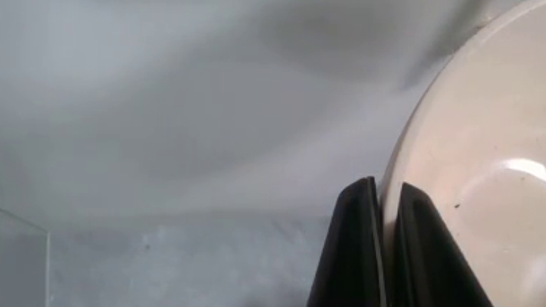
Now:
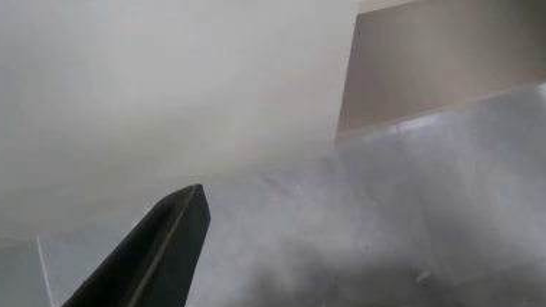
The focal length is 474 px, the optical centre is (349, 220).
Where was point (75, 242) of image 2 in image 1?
[86, 243]
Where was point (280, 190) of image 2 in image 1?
[284, 235]
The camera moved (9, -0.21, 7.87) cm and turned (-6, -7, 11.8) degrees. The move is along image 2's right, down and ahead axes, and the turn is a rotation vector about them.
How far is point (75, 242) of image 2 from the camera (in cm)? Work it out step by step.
In image 1: (86, 243)
Lens distortion: small
With the camera's turn undone = (86, 243) rotated by (6, 7, -11.8) degrees = (163, 238)
Parallax in x = 163 − 75 = 88 px
Pixels from centre = 163 − 349 = -186 px
Depth = (focal length × move right − pixels from centre × move ahead) / parallax = (474 × 9 − (-186) × 7.87) / 88 = (4266 − (-1463.82)) / 88 = 5729.82 / 88 = 65.1 cm
